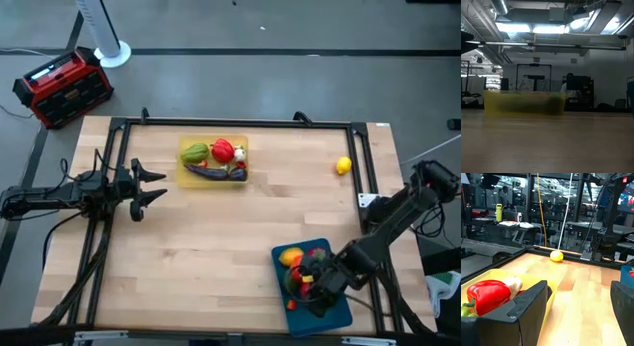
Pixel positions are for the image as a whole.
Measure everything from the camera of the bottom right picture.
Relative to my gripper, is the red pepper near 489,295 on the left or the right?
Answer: left
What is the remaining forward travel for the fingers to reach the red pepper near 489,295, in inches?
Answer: 6.4 in
